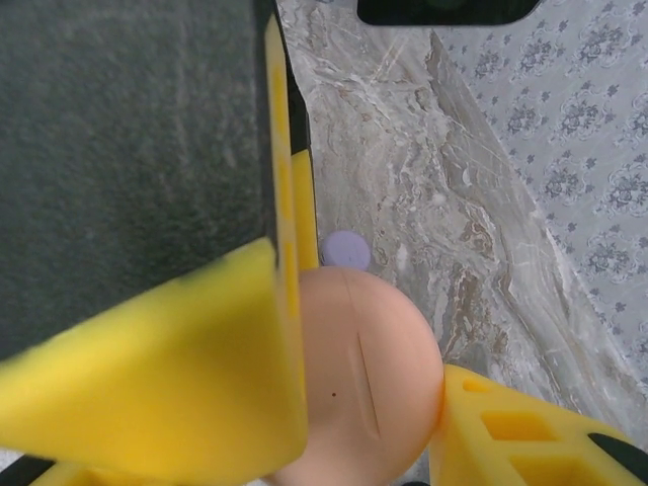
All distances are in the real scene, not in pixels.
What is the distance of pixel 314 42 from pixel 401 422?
0.57 meters

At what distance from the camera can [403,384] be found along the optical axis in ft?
0.26

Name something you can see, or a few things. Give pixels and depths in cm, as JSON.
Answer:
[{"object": "round pinkish charging case", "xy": [370, 389], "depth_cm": 7.8}, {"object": "lilac disc", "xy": [346, 250], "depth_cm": 38.0}]

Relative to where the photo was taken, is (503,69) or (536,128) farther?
(503,69)

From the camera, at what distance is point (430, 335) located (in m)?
0.09

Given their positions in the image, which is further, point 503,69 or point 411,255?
point 503,69

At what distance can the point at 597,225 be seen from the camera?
19.89 inches

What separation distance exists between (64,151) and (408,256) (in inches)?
15.69

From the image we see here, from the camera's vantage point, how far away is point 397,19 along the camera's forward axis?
3.67 inches

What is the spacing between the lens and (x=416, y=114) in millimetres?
557

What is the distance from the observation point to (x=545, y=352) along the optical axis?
433mm

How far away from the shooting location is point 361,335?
0.08 meters

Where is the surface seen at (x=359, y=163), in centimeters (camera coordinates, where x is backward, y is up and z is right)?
(-47.1, 9.5, 4.1)

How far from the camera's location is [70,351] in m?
0.05

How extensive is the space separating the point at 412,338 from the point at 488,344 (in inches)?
14.73

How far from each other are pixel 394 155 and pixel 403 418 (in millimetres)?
451

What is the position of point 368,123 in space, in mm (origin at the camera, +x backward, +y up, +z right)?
(-510, 156, 55)

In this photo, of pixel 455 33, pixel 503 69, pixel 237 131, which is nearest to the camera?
pixel 237 131
